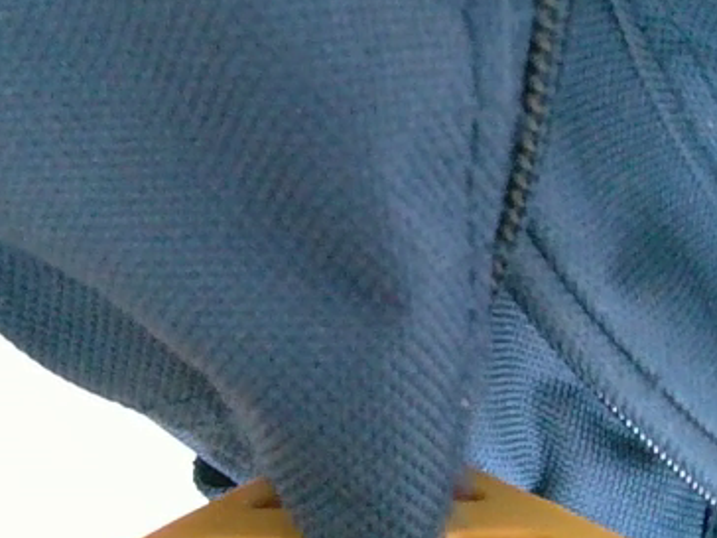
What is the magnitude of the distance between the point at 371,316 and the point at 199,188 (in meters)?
0.019

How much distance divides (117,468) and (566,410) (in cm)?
7.1

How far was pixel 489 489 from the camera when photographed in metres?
0.083

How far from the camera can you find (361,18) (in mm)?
62

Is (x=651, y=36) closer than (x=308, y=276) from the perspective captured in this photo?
No

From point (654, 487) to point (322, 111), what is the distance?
102 millimetres

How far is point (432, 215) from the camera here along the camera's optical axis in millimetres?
65

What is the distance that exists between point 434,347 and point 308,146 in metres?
0.020

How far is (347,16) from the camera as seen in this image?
6.2cm

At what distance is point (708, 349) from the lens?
125mm

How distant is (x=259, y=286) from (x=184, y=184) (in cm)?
1.1

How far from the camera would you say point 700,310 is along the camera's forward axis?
123 millimetres

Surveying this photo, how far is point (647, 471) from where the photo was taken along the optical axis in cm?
13.2

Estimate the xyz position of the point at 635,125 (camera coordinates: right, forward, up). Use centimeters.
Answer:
(4.0, 10.8, 2.1)

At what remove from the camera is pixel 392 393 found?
0.211ft

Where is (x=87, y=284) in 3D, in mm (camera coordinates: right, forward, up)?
(-25, 72, -1)

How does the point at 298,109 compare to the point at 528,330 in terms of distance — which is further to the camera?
the point at 528,330

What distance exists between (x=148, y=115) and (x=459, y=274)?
30mm

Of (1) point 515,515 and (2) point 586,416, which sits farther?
(2) point 586,416

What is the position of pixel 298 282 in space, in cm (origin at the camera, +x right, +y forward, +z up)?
(-0.5, 6.6, -0.1)

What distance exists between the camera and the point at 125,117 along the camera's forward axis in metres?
0.066
